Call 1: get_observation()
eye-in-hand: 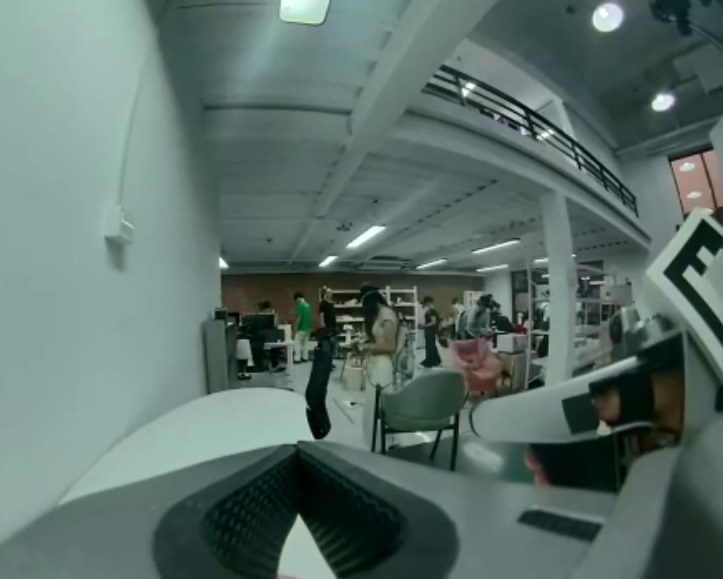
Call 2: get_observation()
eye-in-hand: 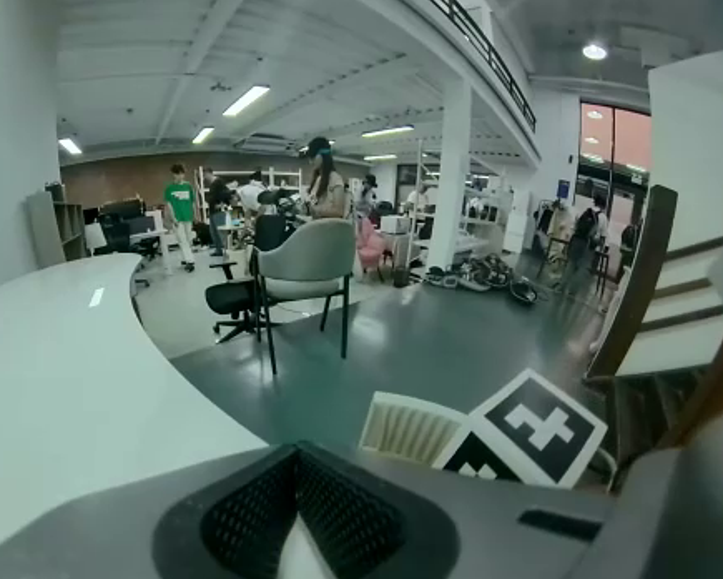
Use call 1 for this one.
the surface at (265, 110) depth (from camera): 154 cm
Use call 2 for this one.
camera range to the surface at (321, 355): 144 cm
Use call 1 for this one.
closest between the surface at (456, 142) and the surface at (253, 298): the surface at (456, 142)
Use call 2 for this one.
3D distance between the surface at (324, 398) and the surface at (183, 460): 111 cm
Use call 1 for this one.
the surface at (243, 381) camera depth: 195 cm
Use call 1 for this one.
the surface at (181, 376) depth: 92 cm
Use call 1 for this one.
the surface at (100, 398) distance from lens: 34 cm
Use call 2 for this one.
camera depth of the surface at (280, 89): 311 cm
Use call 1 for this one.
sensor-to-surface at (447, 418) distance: 137 cm
